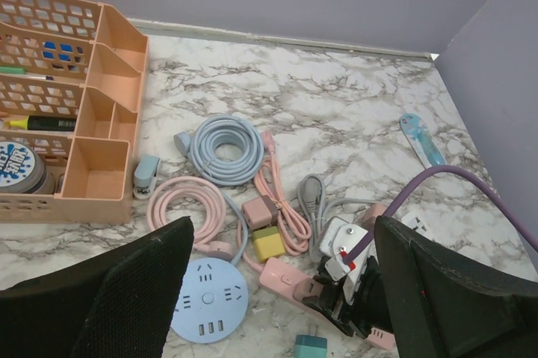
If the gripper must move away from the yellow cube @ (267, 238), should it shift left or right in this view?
Right.

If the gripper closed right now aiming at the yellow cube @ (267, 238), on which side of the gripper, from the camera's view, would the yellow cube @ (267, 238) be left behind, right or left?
Left.

